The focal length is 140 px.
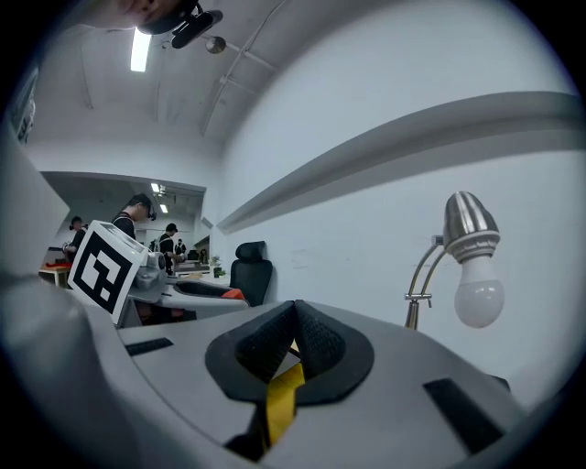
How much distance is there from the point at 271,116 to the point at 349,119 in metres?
0.829

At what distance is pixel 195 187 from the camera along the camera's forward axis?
2.020m

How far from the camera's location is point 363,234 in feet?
1.902

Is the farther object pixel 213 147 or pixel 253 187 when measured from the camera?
pixel 213 147

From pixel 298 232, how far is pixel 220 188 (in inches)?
69.80

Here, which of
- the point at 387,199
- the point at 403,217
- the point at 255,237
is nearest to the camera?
the point at 403,217

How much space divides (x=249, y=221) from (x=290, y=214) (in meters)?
0.680

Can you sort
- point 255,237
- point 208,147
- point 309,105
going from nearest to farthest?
point 309,105
point 255,237
point 208,147

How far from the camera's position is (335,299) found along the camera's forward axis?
654 millimetres

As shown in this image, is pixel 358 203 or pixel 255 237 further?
pixel 255 237

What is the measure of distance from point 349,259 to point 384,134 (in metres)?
0.560

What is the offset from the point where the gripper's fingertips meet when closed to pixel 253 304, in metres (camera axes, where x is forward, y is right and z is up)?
(0.871, -0.309, -0.497)

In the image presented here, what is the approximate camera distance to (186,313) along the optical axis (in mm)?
107

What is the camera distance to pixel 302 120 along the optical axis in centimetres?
68.2

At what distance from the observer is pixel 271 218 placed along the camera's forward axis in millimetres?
1131

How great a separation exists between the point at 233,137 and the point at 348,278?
240.6 cm

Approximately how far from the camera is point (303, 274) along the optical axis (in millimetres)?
833

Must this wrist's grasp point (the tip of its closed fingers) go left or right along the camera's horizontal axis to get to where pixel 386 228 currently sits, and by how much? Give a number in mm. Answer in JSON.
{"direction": "right", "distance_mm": 388}

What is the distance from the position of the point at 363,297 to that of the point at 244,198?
1.168m

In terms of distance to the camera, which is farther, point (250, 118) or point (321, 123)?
point (250, 118)

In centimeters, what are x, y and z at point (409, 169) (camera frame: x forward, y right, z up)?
(43.6, 46.9, 25.7)

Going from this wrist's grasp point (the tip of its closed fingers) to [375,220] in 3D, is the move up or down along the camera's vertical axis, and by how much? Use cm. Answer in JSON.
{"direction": "up", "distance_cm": 10.9}

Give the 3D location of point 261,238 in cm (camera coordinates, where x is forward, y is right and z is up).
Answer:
(123.9, -29.8, -4.8)

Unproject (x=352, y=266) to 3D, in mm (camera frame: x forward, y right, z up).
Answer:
(609, 270, -153)

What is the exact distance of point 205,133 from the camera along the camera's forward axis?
1.935 metres

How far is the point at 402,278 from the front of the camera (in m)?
0.444

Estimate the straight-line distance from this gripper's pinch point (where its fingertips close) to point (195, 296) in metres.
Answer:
0.105
